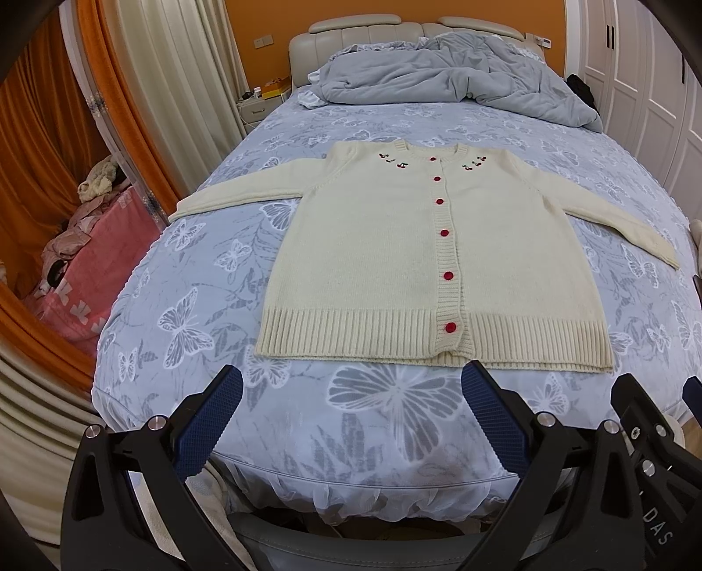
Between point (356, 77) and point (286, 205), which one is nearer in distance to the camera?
point (286, 205)

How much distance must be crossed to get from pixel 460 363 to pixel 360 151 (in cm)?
49.1

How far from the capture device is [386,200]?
1.461 feet

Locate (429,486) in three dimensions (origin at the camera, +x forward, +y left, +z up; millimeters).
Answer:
(207, -80, -200)

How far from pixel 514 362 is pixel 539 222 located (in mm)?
280

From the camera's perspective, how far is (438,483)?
0.206 m

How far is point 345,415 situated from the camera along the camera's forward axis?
0.255m

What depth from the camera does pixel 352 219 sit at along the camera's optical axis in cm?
42.2

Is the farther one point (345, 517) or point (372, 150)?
point (372, 150)

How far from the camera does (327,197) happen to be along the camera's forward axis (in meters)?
0.472

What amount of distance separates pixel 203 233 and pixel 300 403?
0.403 m

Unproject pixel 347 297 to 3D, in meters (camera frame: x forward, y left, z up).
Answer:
(0.332, 0.003, -0.014)

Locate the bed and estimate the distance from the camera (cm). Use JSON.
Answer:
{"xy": [210, 281], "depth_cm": 39.9}

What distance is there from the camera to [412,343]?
283 mm

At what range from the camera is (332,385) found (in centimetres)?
27.7

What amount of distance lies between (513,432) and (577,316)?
1.044 feet

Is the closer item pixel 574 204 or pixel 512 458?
pixel 512 458

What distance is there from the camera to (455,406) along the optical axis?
24.2cm
